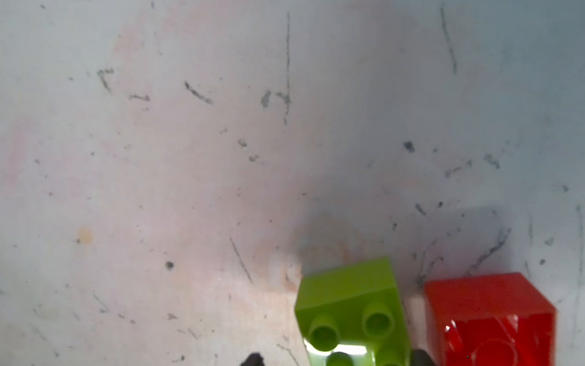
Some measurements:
Prompt: Kindly provide the distance between the red brick at (495, 332) and the loose lime lego brick at (353, 347).
(A) 1.6 inches
(B) 2.5 inches
Response: (A) 1.6 inches

Prompt: Kindly provide the distance between pixel (161, 192) and pixel (365, 126).
(A) 3.0 inches
(B) 1.4 inches
Response: (A) 3.0 inches

Prompt: Kindly provide the distance between pixel (94, 122) and pixel (318, 150).
(A) 3.2 inches
(B) 2.0 inches
(C) 8.2 inches
(D) 5.1 inches
Response: (A) 3.2 inches

Prompt: Kindly provide the distance between pixel (245, 202) and pixel (341, 49).
(A) 0.6 inches
(B) 1.1 inches
(C) 2.3 inches
Response: (C) 2.3 inches

Prompt: How far does the red brick at (495, 332) lie from the point of view of this shot?
(A) 2.2 inches
(B) 3.3 inches
Response: (B) 3.3 inches

Prompt: Find the depth of the loose lime lego brick at (353, 347).
(A) 6.3 inches
(B) 3.7 inches
Response: (B) 3.7 inches

Prompt: Taking pixel (341, 49) as the reference, how far behind it is pixel (94, 122) in depth?
(A) 0.4 inches
(B) 0.9 inches
(C) 1.8 inches
Response: (B) 0.9 inches

